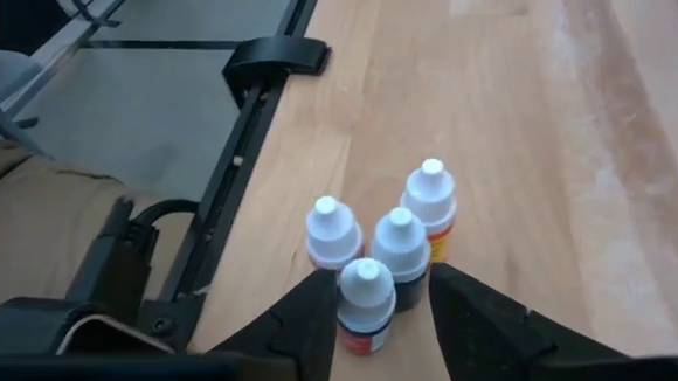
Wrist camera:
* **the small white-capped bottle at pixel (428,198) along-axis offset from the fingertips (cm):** 1
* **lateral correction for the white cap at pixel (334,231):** left
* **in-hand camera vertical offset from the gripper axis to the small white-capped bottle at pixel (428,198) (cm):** 2 up
